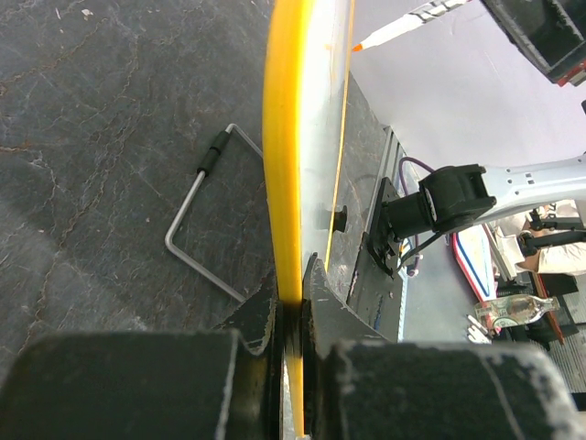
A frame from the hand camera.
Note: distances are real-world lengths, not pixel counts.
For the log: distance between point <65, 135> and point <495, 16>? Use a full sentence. Point <495, 16> lies at a distance from point <65, 135> of about 277 mm.
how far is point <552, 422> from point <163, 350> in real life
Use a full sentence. The vector from point <163, 350> to point <552, 422> has a length of 33 mm.
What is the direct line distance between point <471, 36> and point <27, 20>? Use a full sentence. Measured point to point, point <471, 36> and point <27, 20> are 684 mm apart.
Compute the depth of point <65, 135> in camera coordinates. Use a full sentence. The camera is separated from point <65, 135> by 213 mm.
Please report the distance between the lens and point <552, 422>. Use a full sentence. Relative to the camera, point <552, 422> sits at a depth of 29 mm.
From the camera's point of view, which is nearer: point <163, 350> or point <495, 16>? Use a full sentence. Depth-wise, of point <163, 350> and point <495, 16>, the nearer is point <163, 350>.
